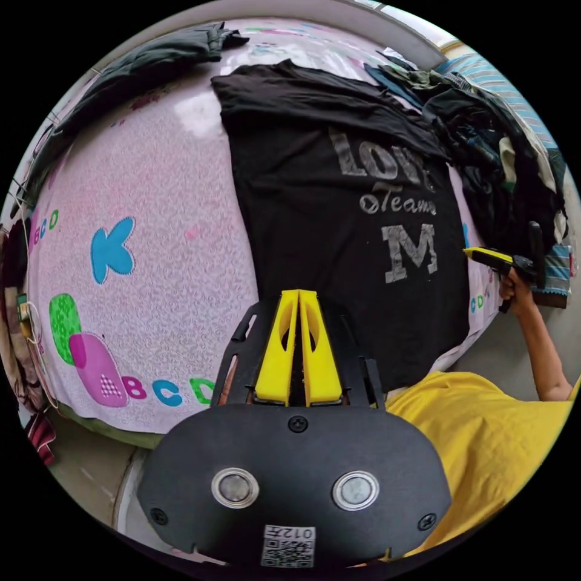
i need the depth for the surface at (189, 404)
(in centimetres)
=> About 21.2 cm.
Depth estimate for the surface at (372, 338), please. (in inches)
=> About 10.7 in.
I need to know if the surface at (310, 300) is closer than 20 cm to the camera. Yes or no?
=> Yes.
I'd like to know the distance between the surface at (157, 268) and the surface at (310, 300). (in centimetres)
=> About 21.9 cm.
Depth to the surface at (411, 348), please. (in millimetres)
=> About 286 mm.
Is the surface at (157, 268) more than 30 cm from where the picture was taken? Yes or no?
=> No.
